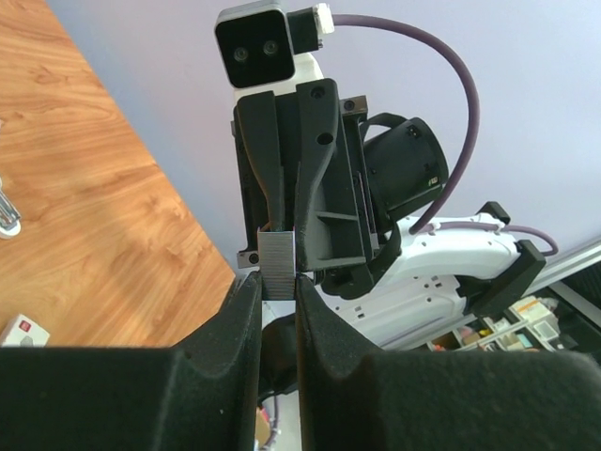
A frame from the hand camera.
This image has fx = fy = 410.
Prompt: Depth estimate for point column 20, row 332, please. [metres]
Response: approx. 0.307 m

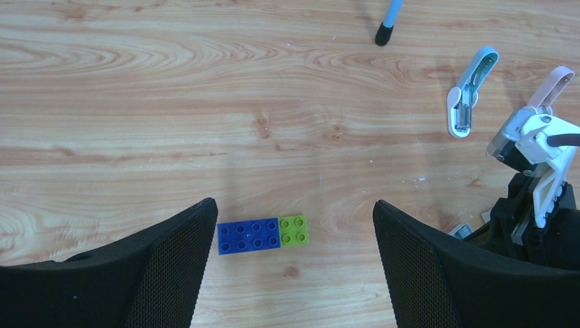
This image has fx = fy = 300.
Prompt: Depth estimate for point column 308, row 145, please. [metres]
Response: approx. 0.358 m

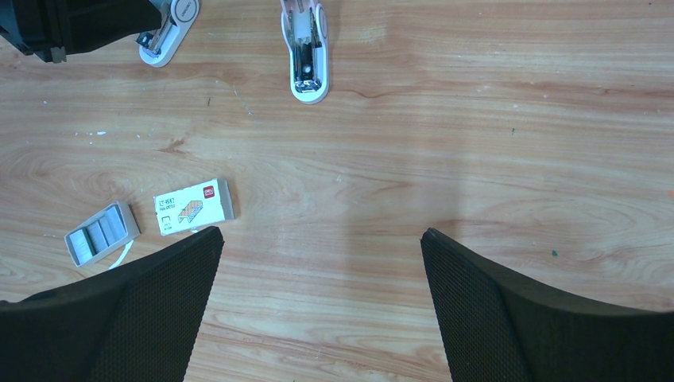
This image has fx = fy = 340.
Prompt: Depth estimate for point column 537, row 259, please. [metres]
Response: approx. 0.215 m

